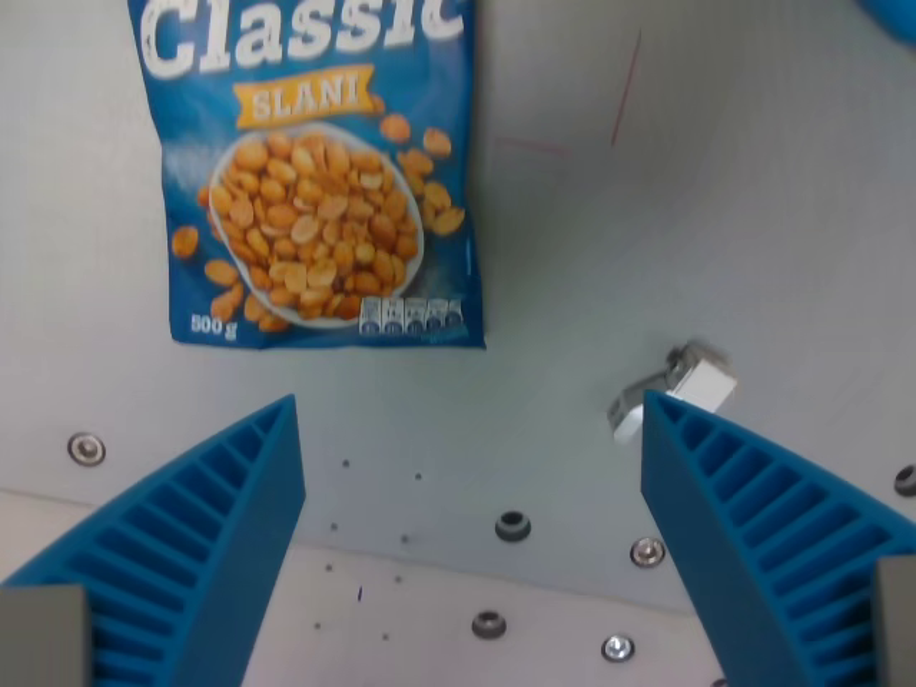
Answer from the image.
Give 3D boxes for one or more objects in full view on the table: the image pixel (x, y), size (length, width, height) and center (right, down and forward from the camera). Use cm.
1. white metal latch: [697, 374]; [5.7, 2.6, 2.1]; [9.6, 2.3, 39.2] cm

